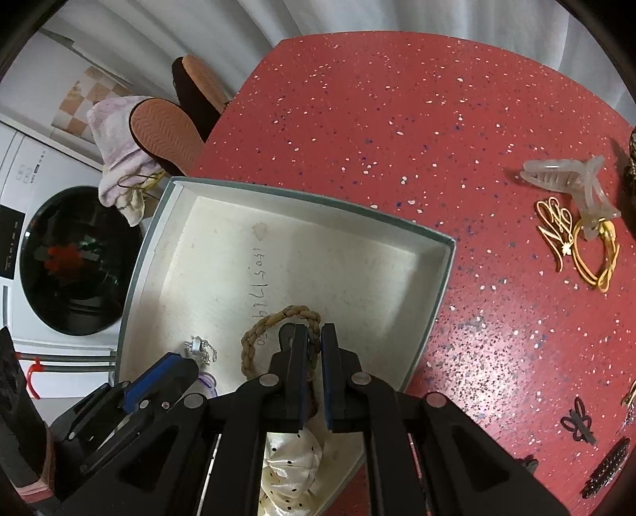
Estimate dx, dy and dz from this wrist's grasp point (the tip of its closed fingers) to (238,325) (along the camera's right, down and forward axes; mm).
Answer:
(-49, -2, 23)

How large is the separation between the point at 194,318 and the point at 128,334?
0.253 ft

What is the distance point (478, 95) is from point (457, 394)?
0.700 feet

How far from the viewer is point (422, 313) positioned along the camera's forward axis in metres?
0.11

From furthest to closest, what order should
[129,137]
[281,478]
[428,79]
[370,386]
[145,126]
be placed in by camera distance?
[129,137] > [145,126] > [428,79] > [281,478] > [370,386]

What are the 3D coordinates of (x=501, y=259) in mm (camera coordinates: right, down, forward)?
(103, -6, 105)

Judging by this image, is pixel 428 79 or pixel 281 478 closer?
pixel 281 478

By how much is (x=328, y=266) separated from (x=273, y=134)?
0.13m

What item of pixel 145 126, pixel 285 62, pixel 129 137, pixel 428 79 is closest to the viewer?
pixel 428 79

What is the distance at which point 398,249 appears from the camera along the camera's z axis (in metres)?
0.13

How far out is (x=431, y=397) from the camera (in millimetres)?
63

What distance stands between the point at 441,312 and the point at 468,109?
14.9cm

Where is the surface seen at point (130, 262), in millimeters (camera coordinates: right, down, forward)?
(-613, -31, 667)

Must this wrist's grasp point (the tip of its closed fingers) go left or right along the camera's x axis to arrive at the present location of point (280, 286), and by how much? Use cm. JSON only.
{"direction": "left", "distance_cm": 2.0}

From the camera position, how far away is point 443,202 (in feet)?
0.40

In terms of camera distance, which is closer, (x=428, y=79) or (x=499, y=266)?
(x=499, y=266)

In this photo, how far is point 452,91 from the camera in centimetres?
13.0

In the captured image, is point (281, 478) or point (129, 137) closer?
point (281, 478)

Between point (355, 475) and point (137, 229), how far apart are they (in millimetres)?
851

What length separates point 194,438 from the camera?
47 millimetres

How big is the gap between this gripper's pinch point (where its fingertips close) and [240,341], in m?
0.05

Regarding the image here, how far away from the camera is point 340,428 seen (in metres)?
0.06

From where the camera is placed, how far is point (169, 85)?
42.1cm

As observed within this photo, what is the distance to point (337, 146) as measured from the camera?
0.511ft

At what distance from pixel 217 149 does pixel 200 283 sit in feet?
0.42

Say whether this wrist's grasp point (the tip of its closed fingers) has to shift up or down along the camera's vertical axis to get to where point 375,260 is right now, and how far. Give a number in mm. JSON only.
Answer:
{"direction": "up", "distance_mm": 42}

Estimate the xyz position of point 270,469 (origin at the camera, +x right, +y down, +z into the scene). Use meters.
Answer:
(-0.024, 0.114, 0.105)
